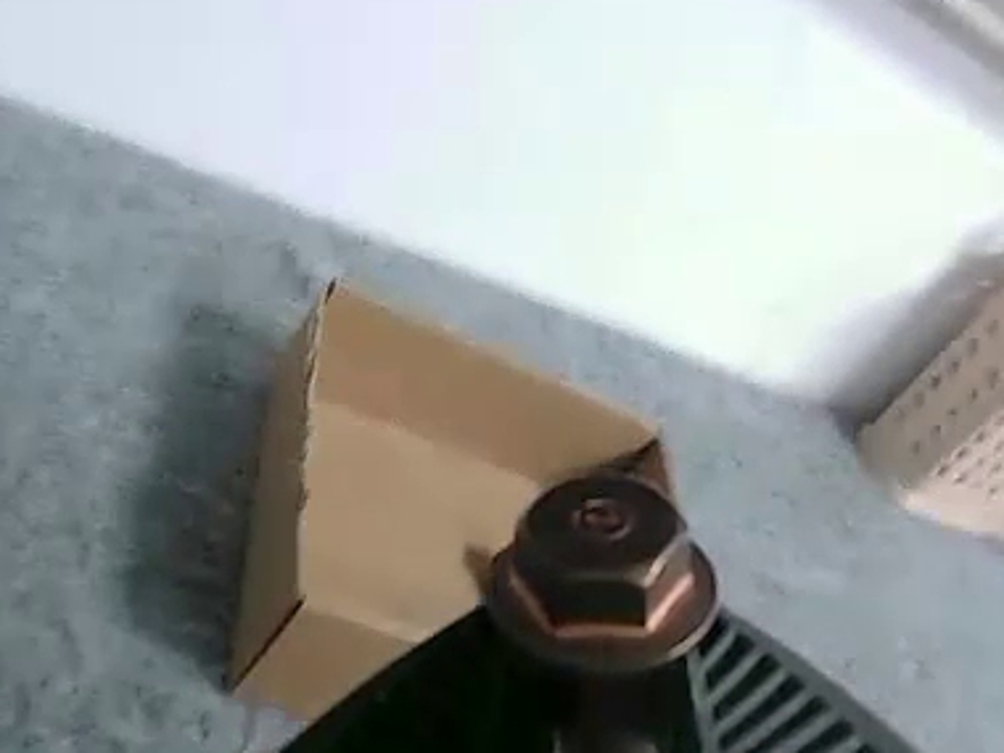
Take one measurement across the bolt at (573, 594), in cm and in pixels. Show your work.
True size: about 2.0 cm
Endpoints: (506, 634), (684, 531)
Size in pixels = sqrt((684 - 506)^2 + (634 - 531)^2) = 206 px
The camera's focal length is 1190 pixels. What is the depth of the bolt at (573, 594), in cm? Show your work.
Depth = focal length * true size / size in pixels = 1190 * 2.0 / 206 = 11.6 cm
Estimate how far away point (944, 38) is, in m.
0.57
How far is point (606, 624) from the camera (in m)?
0.11
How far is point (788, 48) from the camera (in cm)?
55.5
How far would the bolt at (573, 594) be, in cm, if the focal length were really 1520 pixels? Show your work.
Depth = focal length * true size / size in pixels = 1520 * 2.0 / 206 = 14.8 cm
